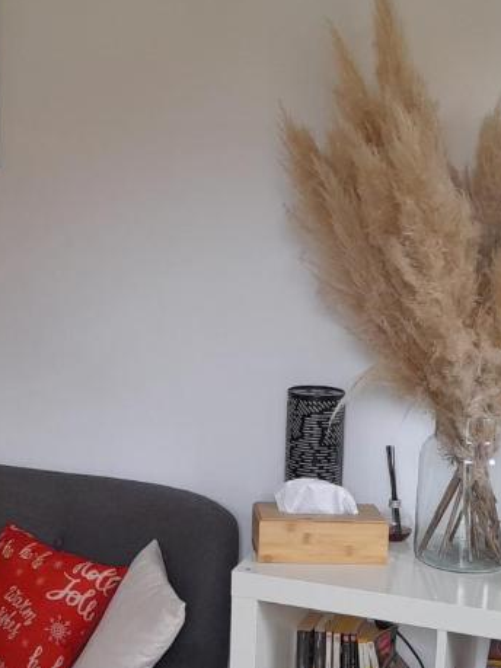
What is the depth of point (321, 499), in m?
2.359
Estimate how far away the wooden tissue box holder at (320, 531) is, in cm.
231.8
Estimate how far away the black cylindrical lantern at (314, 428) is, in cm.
249.6
